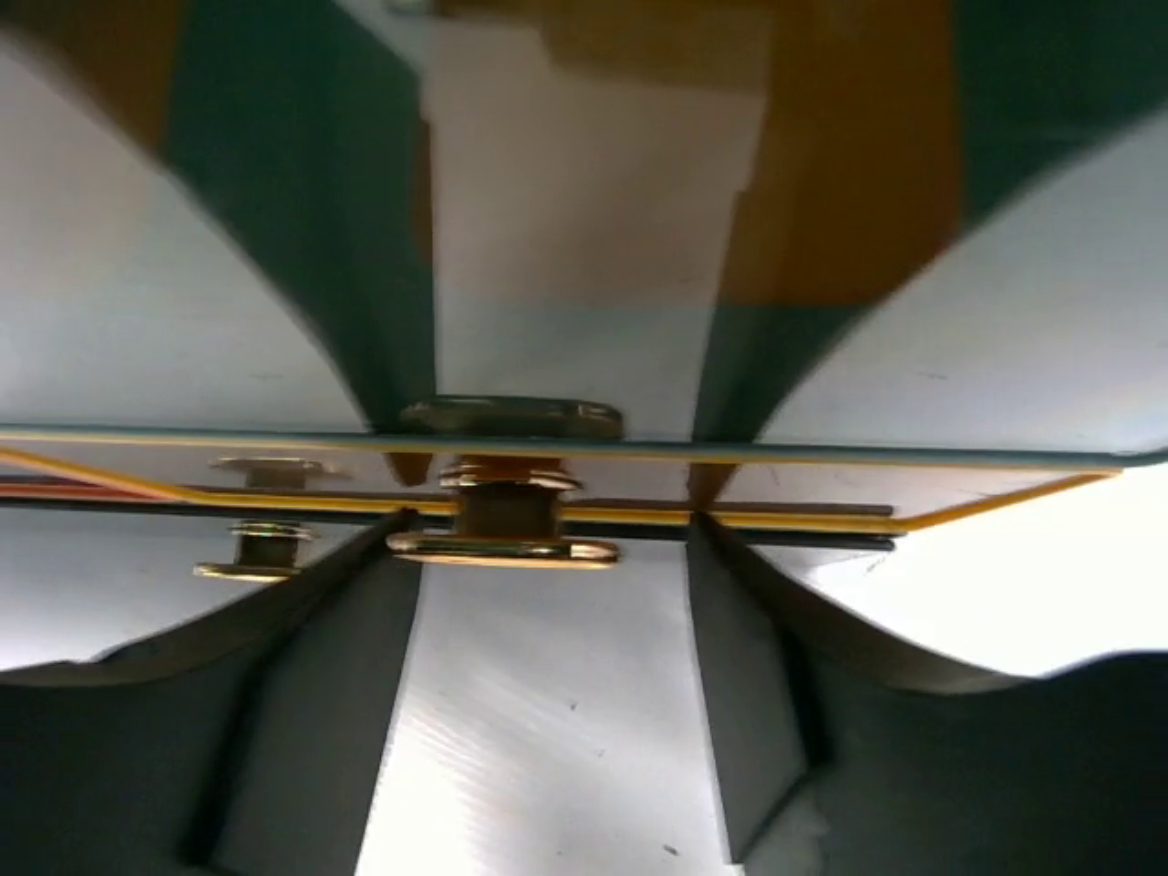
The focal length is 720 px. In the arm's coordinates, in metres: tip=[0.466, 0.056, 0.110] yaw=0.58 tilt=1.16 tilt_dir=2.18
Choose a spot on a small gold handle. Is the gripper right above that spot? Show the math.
Small gold handle: at (502, 522)
Going straight down, the gripper lands at: (554, 528)
Offset right in the picture ≈ -0.004 m
Offset up in the picture ≈ -0.004 m
Picture right, in the arm's axes = (cos(yaw), sin(yaw)) = (cos(0.58), sin(0.58)) = (0.836, 0.548)
Picture up, in the arm's axes = (-sin(yaw), cos(yaw)) = (-0.548, 0.836)
Move = offset right · picture right + offset up · picture up = -0.004 · (0.836, 0.548) + (-0.004) · (-0.548, 0.836) = (-0.001, -0.006) m
Target = tip + move = (0.466, 0.056) + (-0.001, -0.006) = (0.465, 0.050) m
Distance to move = √((-0.001)² + (-0.006)²) = 0.006 m
Lined up (within 0.02 m)? 0.006 < 0.02, so yes
